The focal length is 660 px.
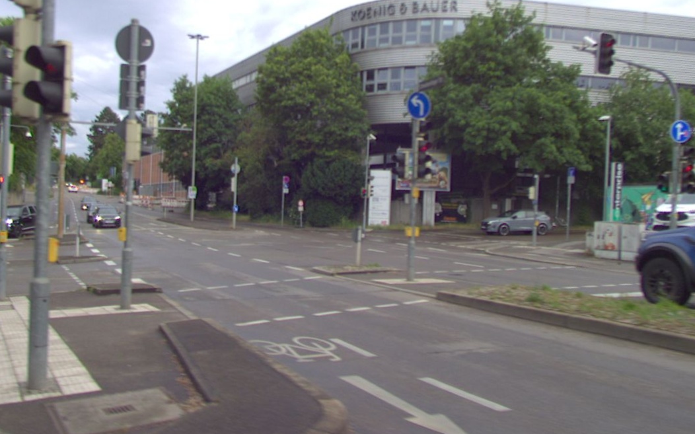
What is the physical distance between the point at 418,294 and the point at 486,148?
32.4 meters

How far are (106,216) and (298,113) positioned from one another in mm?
19127

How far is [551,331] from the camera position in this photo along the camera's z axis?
8609 mm

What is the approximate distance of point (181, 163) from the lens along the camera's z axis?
6832 centimetres

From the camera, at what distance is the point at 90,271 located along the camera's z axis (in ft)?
60.0

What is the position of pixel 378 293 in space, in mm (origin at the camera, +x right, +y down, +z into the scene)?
(573, 1399, 12568)

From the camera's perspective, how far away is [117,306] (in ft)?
34.6

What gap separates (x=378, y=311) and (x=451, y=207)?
40.5 m

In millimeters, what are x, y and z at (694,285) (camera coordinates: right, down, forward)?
(5298, 1013, 10781)

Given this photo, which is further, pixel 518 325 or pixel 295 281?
pixel 295 281

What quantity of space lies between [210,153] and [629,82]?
127 feet

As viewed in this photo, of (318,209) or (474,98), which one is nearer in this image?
(474,98)

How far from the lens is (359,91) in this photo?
169 feet

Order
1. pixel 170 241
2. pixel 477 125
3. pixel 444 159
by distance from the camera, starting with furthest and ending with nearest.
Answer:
pixel 444 159, pixel 477 125, pixel 170 241

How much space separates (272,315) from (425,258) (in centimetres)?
1394

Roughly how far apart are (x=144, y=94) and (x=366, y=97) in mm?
43426

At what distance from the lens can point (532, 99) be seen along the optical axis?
139ft

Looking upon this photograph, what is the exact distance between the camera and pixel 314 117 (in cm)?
5230

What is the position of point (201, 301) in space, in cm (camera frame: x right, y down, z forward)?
(-256, 144, 1135)

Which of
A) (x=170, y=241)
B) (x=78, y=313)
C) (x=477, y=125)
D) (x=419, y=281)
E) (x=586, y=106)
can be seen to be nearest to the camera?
(x=78, y=313)

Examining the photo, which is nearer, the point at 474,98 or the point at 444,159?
the point at 474,98

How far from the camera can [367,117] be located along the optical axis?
171 feet

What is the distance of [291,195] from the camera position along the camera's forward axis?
178ft
